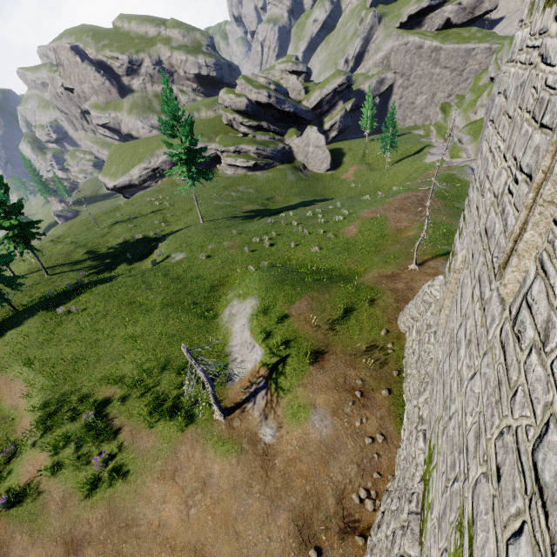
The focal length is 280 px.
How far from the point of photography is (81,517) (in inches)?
433

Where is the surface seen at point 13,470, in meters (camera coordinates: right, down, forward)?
(-12.75, 9.23, 13.40)

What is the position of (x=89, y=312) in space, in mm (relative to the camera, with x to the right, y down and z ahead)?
(-13817, 2446, 20328)

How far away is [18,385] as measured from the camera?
16.8 m

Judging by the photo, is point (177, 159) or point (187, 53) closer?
point (177, 159)

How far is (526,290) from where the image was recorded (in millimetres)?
3256

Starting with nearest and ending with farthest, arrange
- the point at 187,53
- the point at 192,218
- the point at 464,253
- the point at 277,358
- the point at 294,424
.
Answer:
1. the point at 464,253
2. the point at 294,424
3. the point at 277,358
4. the point at 192,218
5. the point at 187,53

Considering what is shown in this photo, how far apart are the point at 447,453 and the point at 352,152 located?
210 feet

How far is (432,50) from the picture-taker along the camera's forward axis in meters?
58.4

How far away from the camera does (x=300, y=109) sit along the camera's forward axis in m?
58.1

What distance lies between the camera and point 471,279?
6.05 meters

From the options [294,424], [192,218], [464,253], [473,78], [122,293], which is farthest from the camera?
[473,78]

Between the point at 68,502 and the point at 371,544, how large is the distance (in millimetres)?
11996

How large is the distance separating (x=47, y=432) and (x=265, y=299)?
13.0 meters

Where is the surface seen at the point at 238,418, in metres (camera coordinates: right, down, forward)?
(-1.72, 6.05, 12.06)

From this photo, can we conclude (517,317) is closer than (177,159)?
Yes

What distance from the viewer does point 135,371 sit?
1561cm

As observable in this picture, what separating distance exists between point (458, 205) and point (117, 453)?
32056 millimetres

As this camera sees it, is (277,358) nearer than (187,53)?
Yes

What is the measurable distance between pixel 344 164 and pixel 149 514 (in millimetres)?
61315

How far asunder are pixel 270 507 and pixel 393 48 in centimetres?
8436

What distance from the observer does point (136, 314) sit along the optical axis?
761 inches

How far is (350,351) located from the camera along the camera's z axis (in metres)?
12.9
